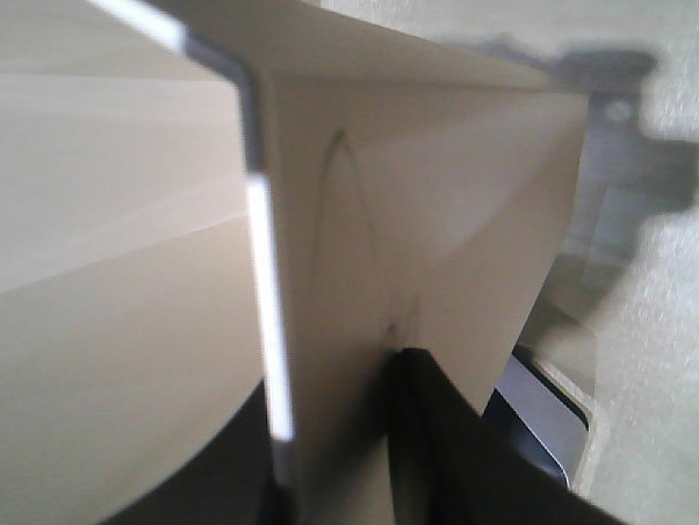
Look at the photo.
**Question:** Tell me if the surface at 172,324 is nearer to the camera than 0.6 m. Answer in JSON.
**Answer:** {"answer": true}

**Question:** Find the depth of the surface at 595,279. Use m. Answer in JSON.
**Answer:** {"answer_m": 0.674}

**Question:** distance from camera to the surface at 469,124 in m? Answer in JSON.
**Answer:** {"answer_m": 0.143}

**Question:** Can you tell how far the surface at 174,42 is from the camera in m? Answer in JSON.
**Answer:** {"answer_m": 0.078}

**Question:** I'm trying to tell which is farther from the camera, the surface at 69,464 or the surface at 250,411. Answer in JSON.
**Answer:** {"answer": "surface at 69,464"}

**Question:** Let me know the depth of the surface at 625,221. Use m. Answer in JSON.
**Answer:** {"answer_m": 0.641}

